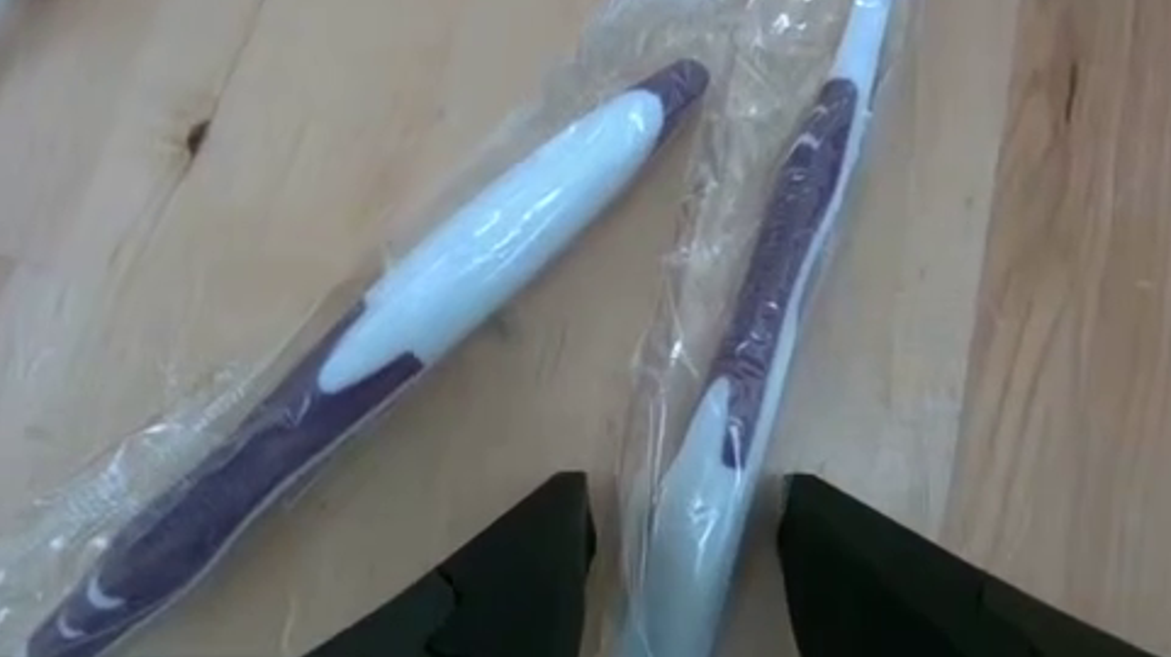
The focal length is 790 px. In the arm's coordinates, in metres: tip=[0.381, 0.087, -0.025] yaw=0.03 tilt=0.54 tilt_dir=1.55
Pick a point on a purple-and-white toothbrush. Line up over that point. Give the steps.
Purple-and-white toothbrush: pixel (775, 295)
Where the gripper would land: (683, 505)
Error right in the picture ≈ 0.010 m
Error up in the picture ≈ 0.026 m
Picture right, in the arm's axes = (cos(yaw), sin(yaw)) = (cos(0.03), sin(0.03)) = (1.000, 0.030)
Picture up, in the arm's axes = (-sin(yaw), cos(yaw)) = (-0.030, 1.000)
Move = error right × picture right + error up × picture up = 0.010 × (1.000, 0.030) + 0.026 × (-0.030, 1.000) = (0.009, 0.026) m
New position = tip + move = (0.381, 0.087) + (0.009, 0.026) = (0.390, 0.113) m
Distance to move = √(0.009² + 0.026²) = 0.028 m
Lined up to begin with (within 0.02 m)? 0.028 ≥ 0.02, so no
